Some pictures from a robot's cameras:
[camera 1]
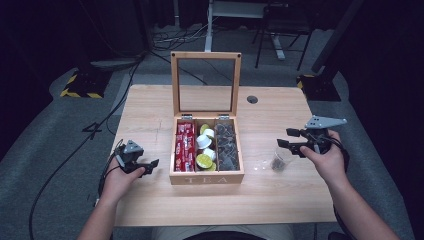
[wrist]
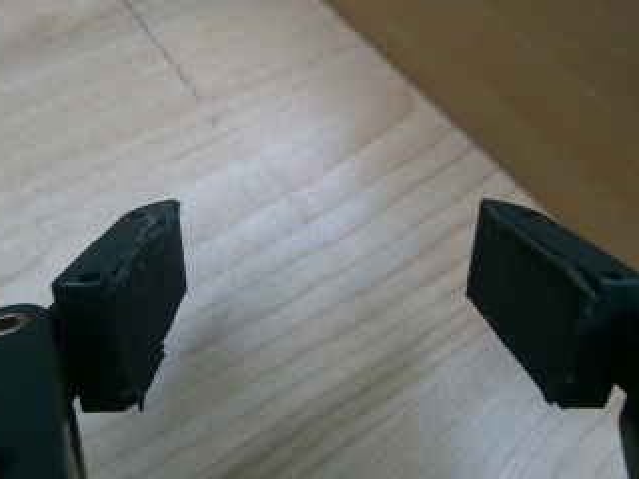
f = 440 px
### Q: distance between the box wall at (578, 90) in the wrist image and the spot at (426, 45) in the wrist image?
Around 51 millimetres.

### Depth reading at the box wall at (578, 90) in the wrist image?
Around 112 millimetres.

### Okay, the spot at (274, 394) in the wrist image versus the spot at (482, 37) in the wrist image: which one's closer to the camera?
The spot at (274, 394) in the wrist image.

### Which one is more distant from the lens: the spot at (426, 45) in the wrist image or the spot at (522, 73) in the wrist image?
The spot at (426, 45) in the wrist image.

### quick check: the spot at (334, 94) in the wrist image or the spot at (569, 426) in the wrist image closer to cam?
The spot at (569, 426) in the wrist image.

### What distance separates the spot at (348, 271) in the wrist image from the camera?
Around 122 millimetres.

